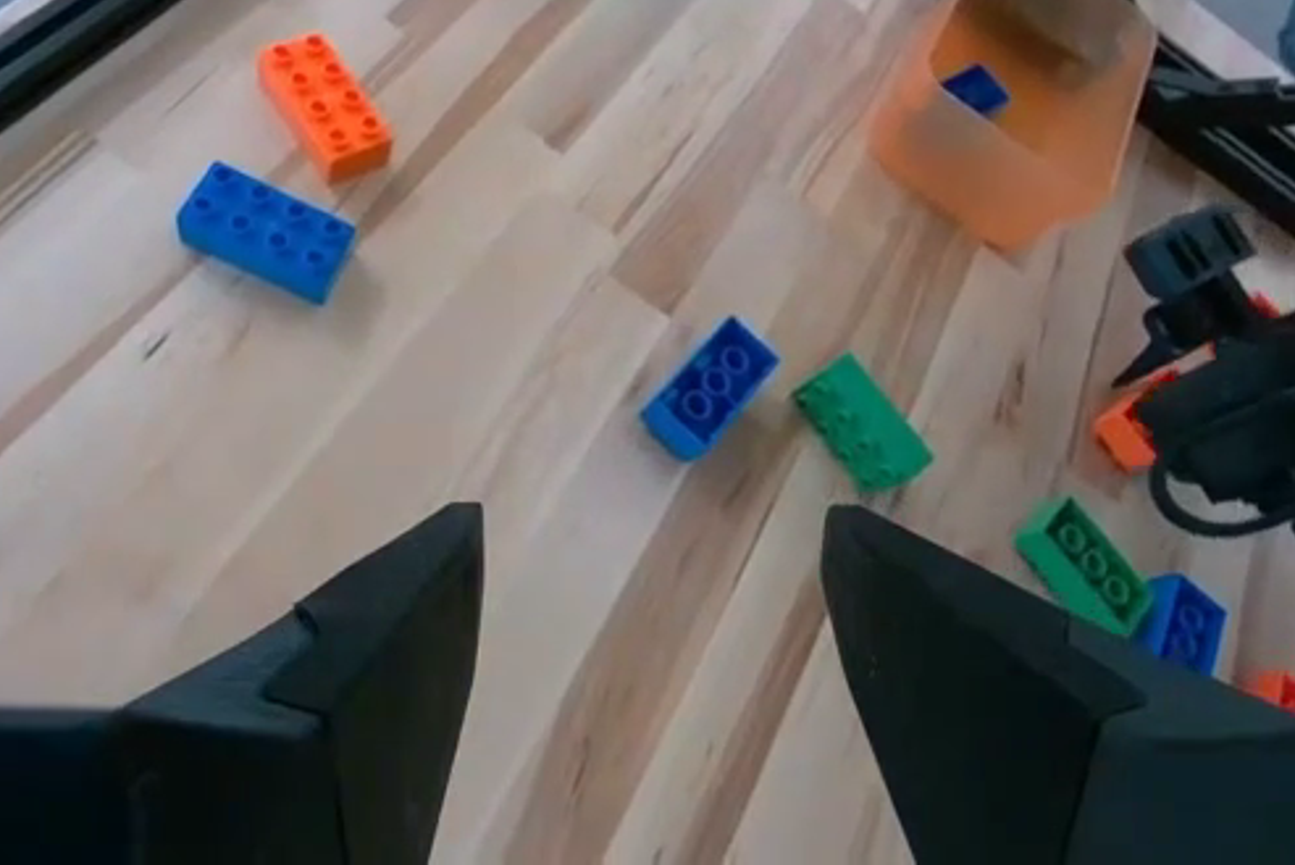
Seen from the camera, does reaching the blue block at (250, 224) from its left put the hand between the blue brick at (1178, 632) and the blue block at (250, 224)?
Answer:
No.
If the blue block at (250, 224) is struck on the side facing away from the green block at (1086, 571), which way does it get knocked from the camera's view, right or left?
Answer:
Right.
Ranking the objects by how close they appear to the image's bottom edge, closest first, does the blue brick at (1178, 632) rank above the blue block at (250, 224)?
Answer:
Yes.
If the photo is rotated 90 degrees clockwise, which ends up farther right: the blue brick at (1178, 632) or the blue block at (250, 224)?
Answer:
The blue block.
